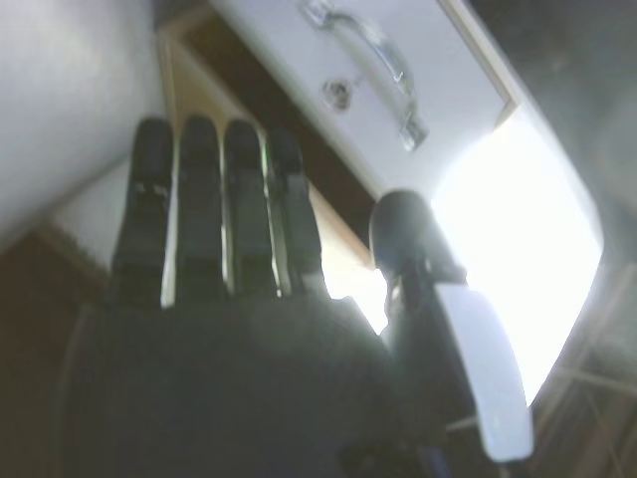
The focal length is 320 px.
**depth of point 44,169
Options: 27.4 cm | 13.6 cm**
27.4 cm

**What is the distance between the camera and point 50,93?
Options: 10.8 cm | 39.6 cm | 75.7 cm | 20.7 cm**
20.7 cm

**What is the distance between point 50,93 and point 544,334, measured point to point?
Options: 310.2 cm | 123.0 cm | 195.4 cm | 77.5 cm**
77.5 cm

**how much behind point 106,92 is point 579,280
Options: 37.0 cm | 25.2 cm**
37.0 cm

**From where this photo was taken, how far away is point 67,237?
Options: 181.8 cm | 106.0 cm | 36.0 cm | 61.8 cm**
36.0 cm

